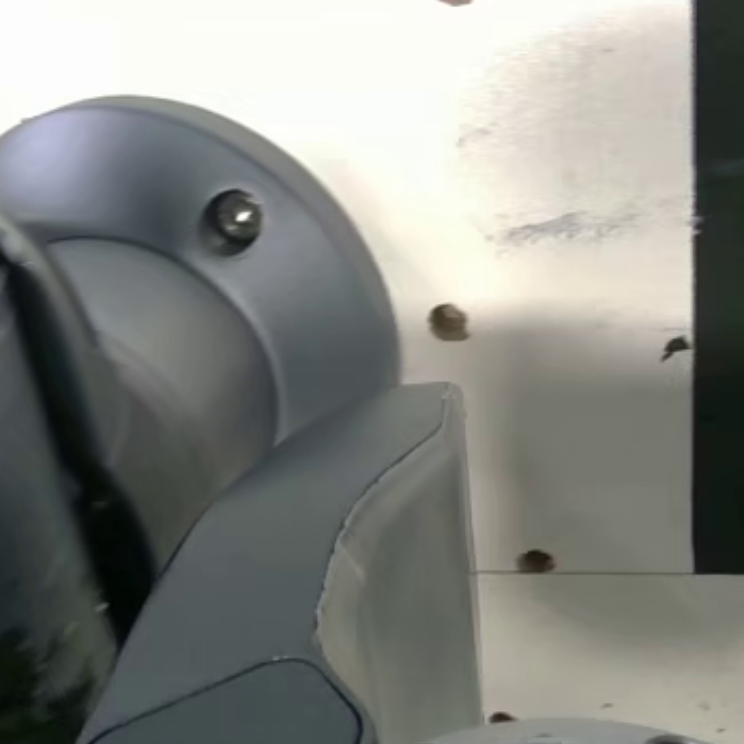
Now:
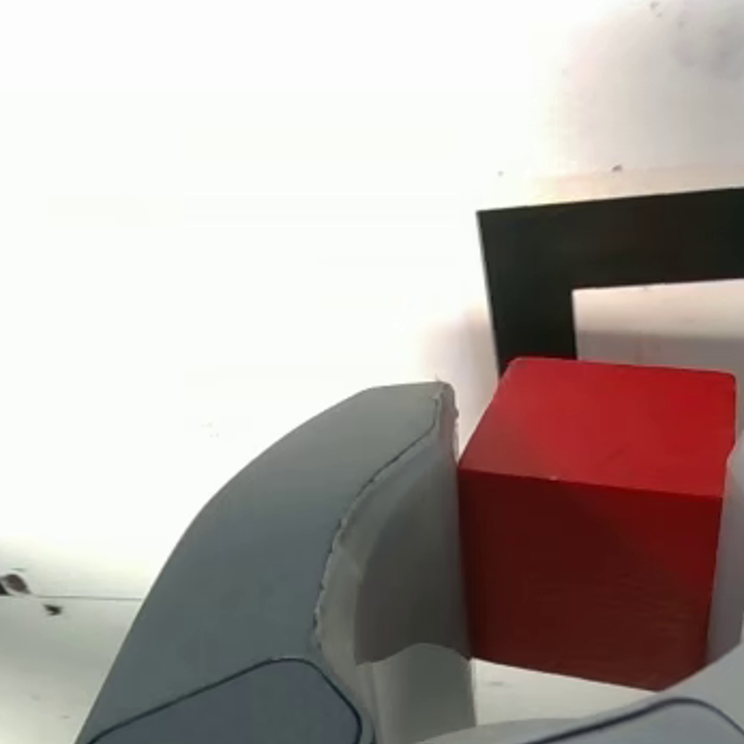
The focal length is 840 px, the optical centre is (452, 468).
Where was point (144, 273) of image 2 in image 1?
out of view
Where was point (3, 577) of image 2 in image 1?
out of view
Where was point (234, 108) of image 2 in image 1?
out of view
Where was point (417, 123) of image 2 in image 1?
out of view
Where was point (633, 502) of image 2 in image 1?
out of view
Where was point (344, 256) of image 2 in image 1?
out of view
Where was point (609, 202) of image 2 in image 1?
out of view
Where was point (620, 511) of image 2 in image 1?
out of view
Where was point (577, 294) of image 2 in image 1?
out of view
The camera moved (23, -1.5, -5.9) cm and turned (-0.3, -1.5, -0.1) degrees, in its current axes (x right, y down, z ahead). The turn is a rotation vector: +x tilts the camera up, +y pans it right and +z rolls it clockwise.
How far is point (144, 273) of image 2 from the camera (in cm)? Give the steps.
Match in image 1: out of view, so can't triangulate
Depth by eye ≈ 19.1 cm
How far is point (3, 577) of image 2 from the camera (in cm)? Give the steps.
Match in image 1: out of view, so can't triangulate
Depth by eye ≈ 26.4 cm
